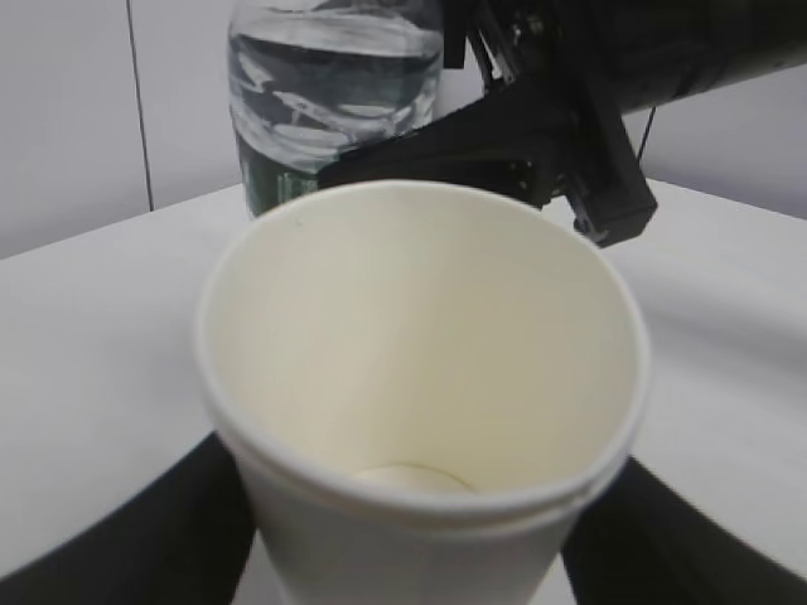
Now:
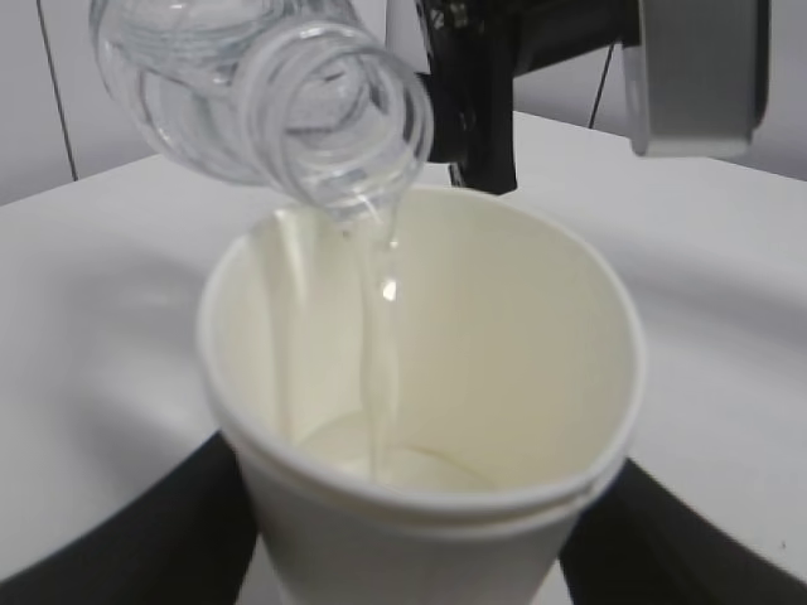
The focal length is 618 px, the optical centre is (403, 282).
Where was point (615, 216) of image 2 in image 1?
[663, 259]
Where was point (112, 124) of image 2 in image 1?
[187, 157]
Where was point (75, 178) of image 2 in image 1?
[151, 208]
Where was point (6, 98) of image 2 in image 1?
[98, 131]
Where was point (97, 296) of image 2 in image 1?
[180, 316]
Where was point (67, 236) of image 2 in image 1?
[149, 259]
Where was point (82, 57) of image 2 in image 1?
[166, 95]
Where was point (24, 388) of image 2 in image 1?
[120, 397]
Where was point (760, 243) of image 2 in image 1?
out of view
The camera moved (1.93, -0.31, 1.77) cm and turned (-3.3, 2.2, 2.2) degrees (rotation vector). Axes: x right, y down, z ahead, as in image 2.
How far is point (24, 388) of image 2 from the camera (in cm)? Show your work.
Same point in image 1: (120, 397)
Lens distortion: small
Without the rotation = (120, 397) rotated by (3.3, -2.2, -2.2) degrees = (98, 374)
Disparity in x = 98 - 24 = 74 px
Pixels from centre = 98 - 403 = -305 px
Depth = (focal length * move right - pixels from centre * move ahead) / disparity = (618 * 1.93 - (-305) * 1.77) / 74 = (1192.74 - (-539.85)) / 74 = 1732.59 / 74 = 23.4 cm
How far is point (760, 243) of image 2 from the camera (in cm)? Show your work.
Same point in image 1: out of view, so can't triangulate
Depth by eye ≈ 42.1 cm
